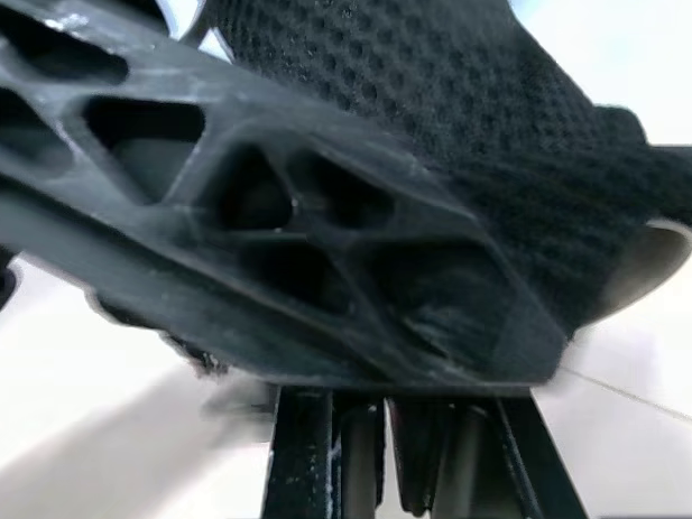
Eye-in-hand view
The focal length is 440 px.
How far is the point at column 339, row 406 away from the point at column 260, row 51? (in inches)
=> 2.2 inches
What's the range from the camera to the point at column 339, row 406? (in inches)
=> 2.6 inches
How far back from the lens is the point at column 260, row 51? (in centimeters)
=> 6.9 centimeters
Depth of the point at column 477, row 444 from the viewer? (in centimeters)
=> 6.5 centimeters
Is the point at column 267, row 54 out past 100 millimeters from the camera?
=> no
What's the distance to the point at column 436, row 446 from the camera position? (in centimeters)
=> 6.9 centimeters
